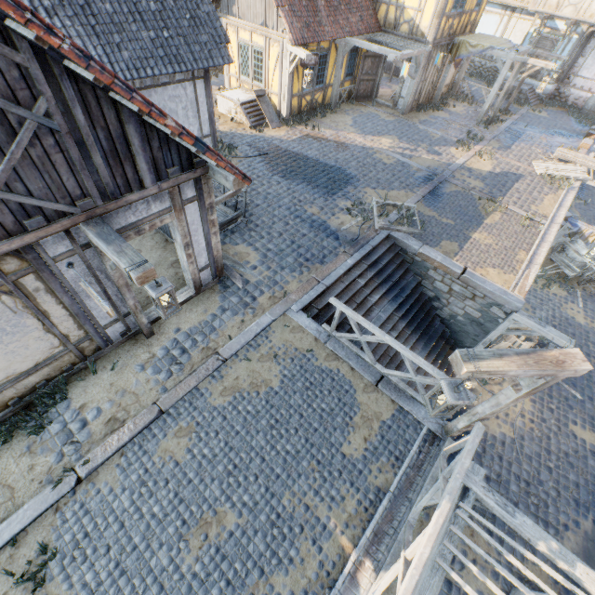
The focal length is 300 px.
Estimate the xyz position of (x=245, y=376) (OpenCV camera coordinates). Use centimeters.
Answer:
(-104, 158, 599)

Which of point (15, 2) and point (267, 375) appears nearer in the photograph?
point (15, 2)

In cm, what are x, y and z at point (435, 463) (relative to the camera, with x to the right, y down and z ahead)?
(237, 285, 511)

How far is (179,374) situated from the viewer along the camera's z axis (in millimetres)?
5883

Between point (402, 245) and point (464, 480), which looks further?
point (402, 245)

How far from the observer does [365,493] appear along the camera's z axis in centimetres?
491

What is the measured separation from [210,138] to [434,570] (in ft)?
43.4

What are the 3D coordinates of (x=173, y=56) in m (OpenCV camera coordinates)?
(-3.36, -6.53, 8.05)

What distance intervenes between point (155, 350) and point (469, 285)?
8406mm

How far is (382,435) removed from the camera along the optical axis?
5.52 metres

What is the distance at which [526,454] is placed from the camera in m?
8.74

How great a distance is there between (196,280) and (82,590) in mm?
5159

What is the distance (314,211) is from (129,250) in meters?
6.95

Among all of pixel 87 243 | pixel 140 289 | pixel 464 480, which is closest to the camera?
pixel 87 243

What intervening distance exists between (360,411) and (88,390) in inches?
202

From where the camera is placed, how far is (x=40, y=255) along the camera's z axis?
13.5ft

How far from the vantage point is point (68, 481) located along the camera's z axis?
459 cm

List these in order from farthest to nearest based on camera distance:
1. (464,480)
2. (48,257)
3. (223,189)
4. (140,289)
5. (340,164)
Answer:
(340,164) → (223,189) → (140,289) → (464,480) → (48,257)

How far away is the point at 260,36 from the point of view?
40.5 ft

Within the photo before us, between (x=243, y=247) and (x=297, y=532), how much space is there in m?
6.44

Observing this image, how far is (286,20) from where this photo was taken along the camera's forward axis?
36.6 ft

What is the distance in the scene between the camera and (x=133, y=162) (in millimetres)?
4078

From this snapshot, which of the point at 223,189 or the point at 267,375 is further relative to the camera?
the point at 223,189
